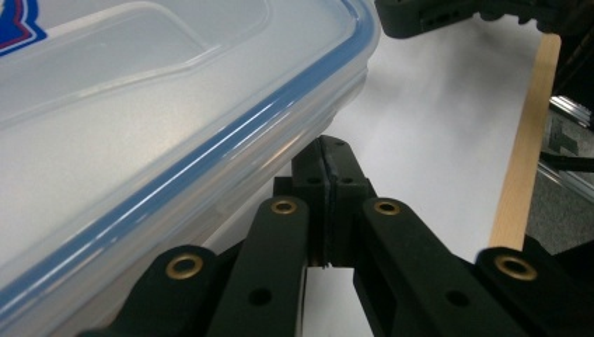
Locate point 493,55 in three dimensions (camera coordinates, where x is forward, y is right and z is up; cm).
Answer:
(23.2, 15.1, 8.7)

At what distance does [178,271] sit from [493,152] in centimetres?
19.0

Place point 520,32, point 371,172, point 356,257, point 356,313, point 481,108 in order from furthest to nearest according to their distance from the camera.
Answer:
1. point 520,32
2. point 481,108
3. point 371,172
4. point 356,313
5. point 356,257

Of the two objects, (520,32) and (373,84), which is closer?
(373,84)

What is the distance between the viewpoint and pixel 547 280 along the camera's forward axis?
5.8cm

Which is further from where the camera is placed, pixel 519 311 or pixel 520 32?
pixel 520 32

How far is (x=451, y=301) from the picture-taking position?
5.3 cm

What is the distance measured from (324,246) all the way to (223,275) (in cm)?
3.4

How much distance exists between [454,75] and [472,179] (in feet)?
0.268

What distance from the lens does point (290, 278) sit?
0.056 metres

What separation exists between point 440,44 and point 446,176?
0.113 meters

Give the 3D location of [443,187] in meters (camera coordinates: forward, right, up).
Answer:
(0.160, 0.077, -0.010)

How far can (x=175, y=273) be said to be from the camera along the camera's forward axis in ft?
0.200

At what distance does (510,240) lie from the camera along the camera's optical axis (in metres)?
0.165

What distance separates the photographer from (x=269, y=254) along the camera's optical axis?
0.205ft

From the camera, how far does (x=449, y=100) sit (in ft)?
0.639

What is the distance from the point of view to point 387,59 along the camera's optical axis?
0.651 ft

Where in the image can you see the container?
(140,127)
